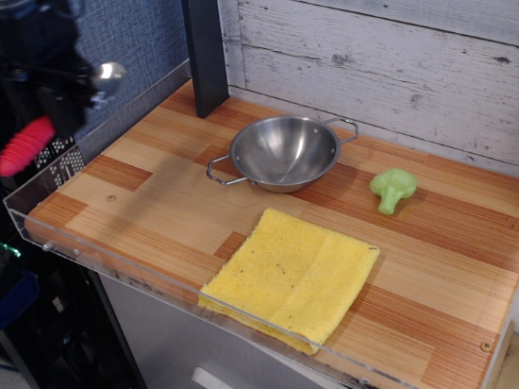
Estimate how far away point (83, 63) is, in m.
0.377
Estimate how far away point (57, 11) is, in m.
0.378
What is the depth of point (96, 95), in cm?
38.8
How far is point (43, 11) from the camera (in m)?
0.368
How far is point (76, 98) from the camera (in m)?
0.392
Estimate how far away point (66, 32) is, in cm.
39.2
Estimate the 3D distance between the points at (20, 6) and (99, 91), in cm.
6.8
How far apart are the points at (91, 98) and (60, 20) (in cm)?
5.6
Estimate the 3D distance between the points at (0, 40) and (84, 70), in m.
0.057
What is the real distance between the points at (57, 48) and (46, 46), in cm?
0.9
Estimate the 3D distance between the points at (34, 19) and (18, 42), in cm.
1.8
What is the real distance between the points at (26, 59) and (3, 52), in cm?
2.0
